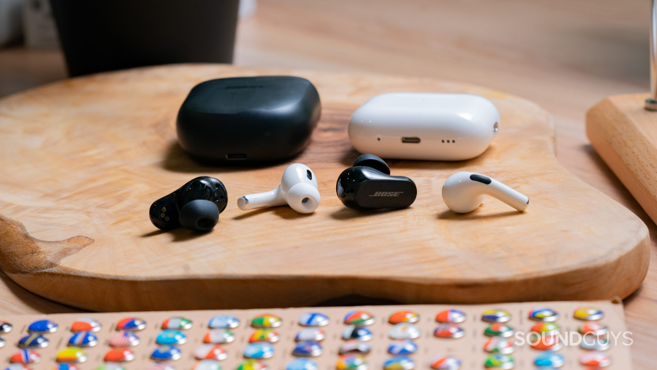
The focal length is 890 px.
Is the earbud nozzle at [199, 215] less than 120 mm from the camera?

Nope.

Can you tell how far the black bose charging case at [248, 119] is from the camera, in mm? Number only.

353

Range to the glossy black earbud body at [191, 205], in mm? Number only.

300

How far into the scene is the white airpods pro earbud at [475, 191], counting from the camera, in mm? Number only.

302

